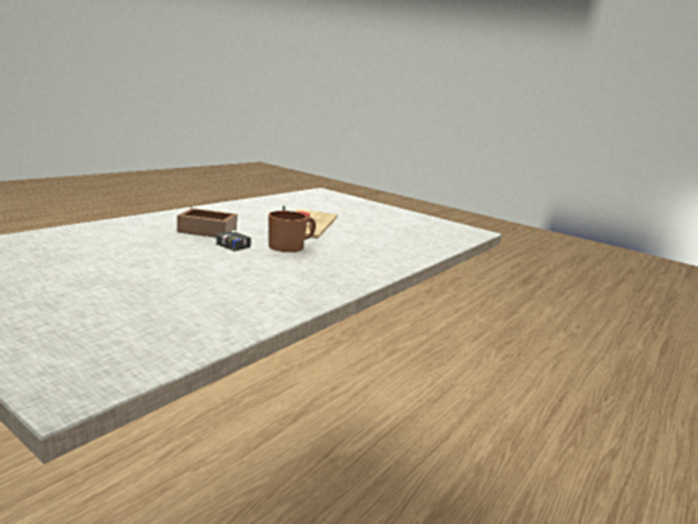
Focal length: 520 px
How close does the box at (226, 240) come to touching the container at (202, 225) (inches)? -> about 0.6 inches
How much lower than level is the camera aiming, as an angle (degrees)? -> about 19°
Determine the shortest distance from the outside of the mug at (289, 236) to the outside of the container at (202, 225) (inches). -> about 3.5 inches
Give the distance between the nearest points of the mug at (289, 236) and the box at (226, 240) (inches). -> about 1.3 inches
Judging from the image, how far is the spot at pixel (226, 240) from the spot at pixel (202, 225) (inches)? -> about 3.7 inches
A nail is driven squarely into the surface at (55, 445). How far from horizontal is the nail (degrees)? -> about 0°
